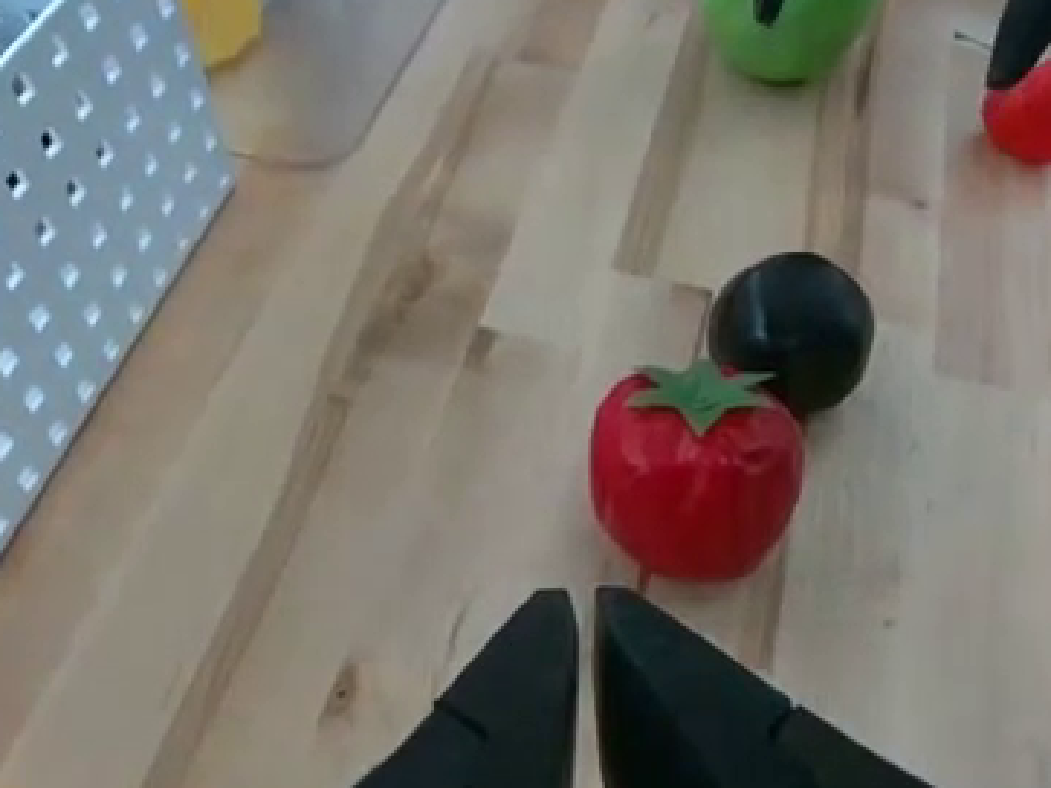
Q1. Splitting the photo down the middle, which half would be safe to throw away if the dark round fruit at (788, 317) is needed, right or left?
[A] left
[B] right
A1. [A] left

Q2. Would choosing the strawberry at (1032, 114) be an error if the request was for whichever of the strawberry at (1032, 114) and the dark round fruit at (788, 317) is further right in the image?
[A] no
[B] yes
A2. [A] no

Q3. Taking image rows numbered from the bottom, is the row of the strawberry at (1032, 114) minus the row of the red tomato at (699, 444) negative or positive?
[A] negative
[B] positive
A3. [B] positive

Q4. Which of the strawberry at (1032, 114) or the red tomato at (699, 444) could be slid right, as the camera sees it, without getting any closer to the other?
[A] the strawberry
[B] the red tomato
A4. [A] the strawberry

